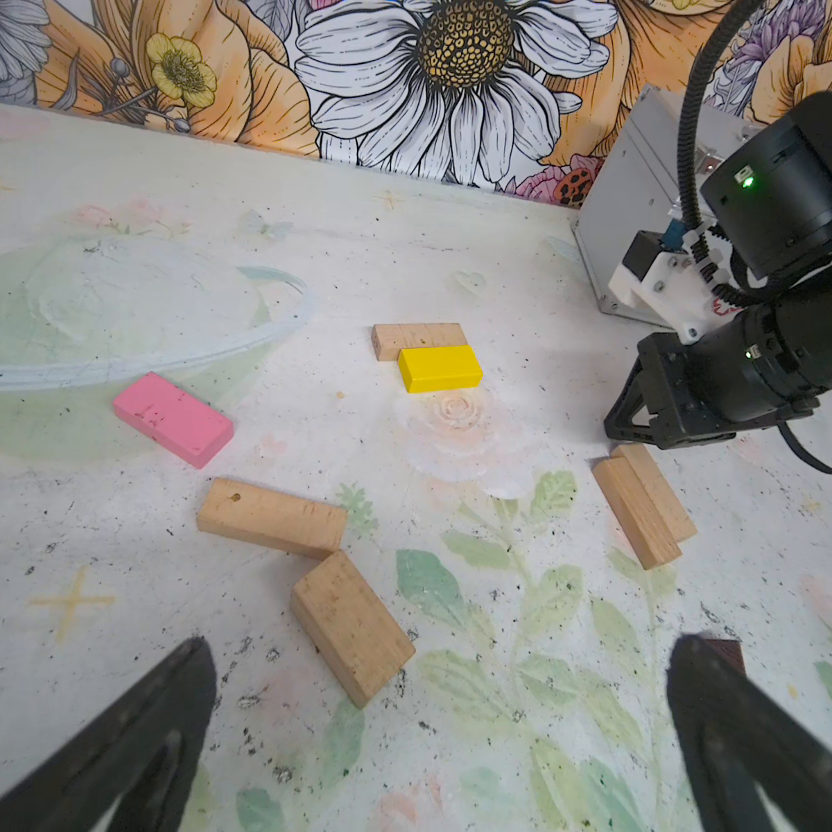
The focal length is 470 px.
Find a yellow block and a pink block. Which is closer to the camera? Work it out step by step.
Yellow block: at (435, 368), depth ≈ 35.7 cm
Pink block: at (153, 405), depth ≈ 27.4 cm
Comparison: 27.4 < 35.7
Closer: pink block
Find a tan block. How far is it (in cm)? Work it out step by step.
Location: (352, 628)
Edge pixels: (310, 571), (388, 681)
Apparent span = √((388 − 310)² + (681 − 571)²) = 135 px
Physical span ≈ 6.0 cm
Distance = focal length × physical span / apparent span = 470 × 6.0 / 135 = 20.9 cm
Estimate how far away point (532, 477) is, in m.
0.340
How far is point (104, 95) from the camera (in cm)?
46.6
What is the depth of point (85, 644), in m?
0.211
